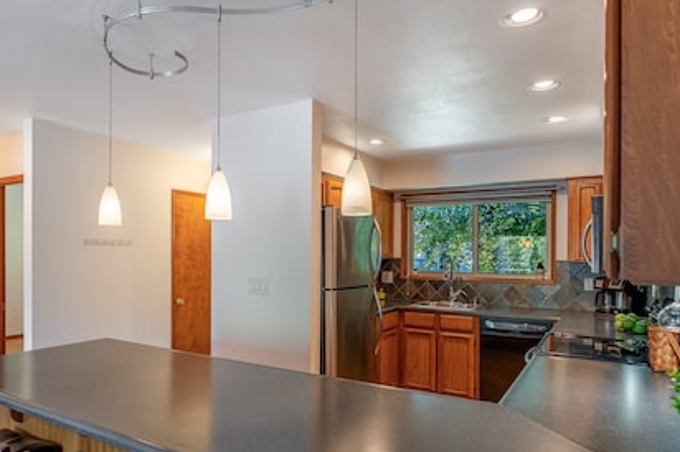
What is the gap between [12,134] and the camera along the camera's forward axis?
4123 millimetres

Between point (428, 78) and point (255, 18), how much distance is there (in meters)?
1.18

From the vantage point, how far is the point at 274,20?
2236 millimetres

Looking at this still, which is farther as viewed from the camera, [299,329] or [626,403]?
[299,329]

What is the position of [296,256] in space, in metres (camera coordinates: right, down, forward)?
(-0.31, 0.22, 3.31)

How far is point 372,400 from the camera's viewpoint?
164cm

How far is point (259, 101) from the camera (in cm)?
336

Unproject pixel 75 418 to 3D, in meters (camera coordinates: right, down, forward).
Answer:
(-0.80, 0.58, 1.37)

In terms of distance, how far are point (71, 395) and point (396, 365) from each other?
3623 mm

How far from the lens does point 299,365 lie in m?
3.25

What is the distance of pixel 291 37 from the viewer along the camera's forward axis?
2.41 m

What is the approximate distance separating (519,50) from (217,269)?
7.98ft

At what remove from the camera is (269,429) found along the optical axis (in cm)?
133

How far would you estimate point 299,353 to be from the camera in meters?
3.27

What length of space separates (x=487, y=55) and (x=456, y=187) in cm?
252

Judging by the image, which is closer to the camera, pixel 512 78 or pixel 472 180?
pixel 512 78

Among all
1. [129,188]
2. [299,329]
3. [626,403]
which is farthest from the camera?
[129,188]

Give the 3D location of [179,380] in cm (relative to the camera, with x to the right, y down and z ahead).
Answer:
(-63, 61, 183)

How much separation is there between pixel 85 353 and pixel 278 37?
179 centimetres

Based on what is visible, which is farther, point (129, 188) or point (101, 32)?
point (129, 188)

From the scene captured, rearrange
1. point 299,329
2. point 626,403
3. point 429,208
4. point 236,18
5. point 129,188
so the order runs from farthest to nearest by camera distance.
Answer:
point 429,208
point 129,188
point 299,329
point 236,18
point 626,403

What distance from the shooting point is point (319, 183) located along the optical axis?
3.40 meters

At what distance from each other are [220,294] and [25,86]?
186 centimetres
